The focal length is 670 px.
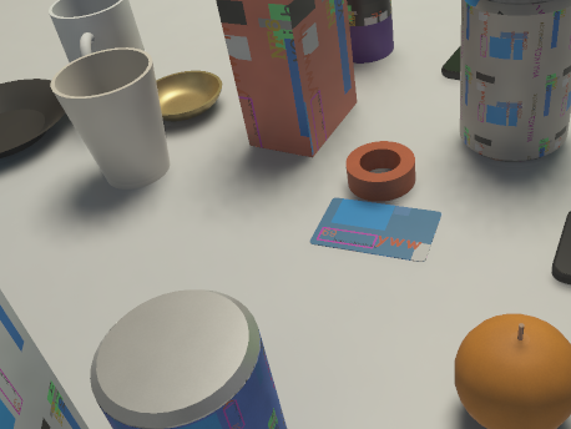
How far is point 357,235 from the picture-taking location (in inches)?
19.09

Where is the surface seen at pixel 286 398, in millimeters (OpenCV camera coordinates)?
(0, 107, 388)

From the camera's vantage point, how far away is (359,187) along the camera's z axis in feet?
1.677

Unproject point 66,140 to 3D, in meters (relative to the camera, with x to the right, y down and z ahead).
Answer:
(-0.210, -0.071, 0.656)

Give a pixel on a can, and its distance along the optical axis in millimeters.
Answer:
(197, 409), 262 millimeters

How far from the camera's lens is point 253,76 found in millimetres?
544

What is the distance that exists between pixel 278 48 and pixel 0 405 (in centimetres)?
33.6

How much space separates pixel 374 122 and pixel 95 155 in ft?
0.789

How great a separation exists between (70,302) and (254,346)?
24.2 cm

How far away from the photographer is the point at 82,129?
0.534 meters

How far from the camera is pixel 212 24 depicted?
814 mm

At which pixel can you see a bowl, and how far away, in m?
(187, 94), 0.681 m

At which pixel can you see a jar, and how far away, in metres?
[520, 48], 0.454 metres

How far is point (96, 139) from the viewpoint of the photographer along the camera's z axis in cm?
53.7

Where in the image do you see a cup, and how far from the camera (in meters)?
(116,115), 0.521 meters

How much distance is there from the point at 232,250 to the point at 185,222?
0.056 meters

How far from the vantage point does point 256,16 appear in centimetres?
50.5

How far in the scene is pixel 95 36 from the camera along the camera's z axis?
24.74 inches
